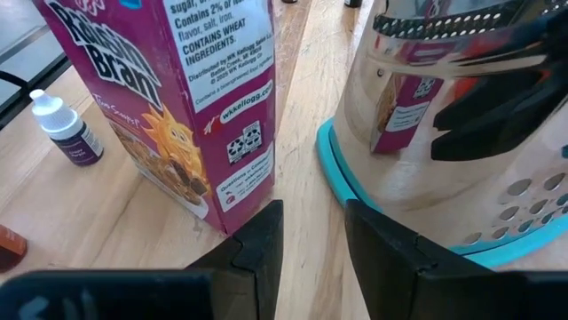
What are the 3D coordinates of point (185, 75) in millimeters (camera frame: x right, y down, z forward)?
(-27, -23, 77)

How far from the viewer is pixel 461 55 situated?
96mm

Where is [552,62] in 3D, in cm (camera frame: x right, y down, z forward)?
(8.4, -3.1, 8.9)

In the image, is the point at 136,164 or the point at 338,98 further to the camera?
the point at 338,98

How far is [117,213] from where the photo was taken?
0.157 m

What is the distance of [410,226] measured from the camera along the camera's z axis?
0.463 ft

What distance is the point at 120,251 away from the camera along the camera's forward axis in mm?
144

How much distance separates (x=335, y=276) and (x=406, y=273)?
8.3 cm

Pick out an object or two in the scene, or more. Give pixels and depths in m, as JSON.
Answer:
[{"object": "pink Raisin Bran box", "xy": [192, 98], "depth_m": 0.082}]

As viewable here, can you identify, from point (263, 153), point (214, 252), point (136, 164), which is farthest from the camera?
point (136, 164)

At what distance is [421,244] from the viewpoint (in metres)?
0.068

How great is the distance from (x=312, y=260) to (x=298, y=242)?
0.039 ft

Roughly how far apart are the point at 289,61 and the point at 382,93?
0.464ft

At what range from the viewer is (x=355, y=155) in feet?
0.501

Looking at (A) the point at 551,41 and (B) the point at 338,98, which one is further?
(B) the point at 338,98

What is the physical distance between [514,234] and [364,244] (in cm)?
10.9

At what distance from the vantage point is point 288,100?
0.216 m

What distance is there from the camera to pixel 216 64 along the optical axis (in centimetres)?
8.1
